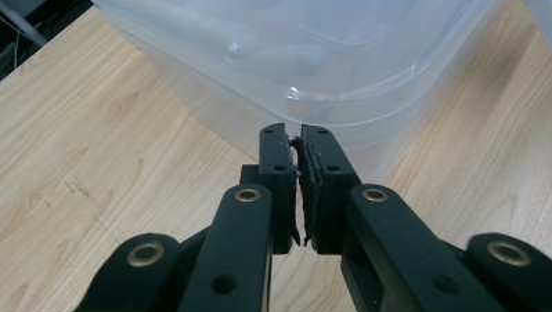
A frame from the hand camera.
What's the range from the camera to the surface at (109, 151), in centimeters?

~25.4 cm

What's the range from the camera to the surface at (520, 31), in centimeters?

~22.6 cm

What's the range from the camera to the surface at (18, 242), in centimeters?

~22.7 cm

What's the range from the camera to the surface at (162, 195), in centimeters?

~22.2 cm

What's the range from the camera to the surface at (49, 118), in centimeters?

~29.0 cm

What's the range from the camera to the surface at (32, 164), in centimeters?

~26.3 cm

